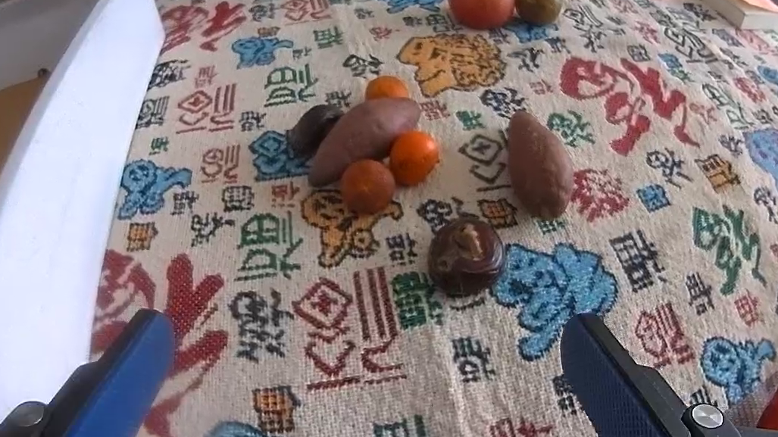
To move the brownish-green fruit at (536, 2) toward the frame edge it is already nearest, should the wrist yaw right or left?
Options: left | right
left
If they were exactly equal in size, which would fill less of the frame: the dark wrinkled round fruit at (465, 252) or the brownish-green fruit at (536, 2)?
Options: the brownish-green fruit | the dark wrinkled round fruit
the brownish-green fruit
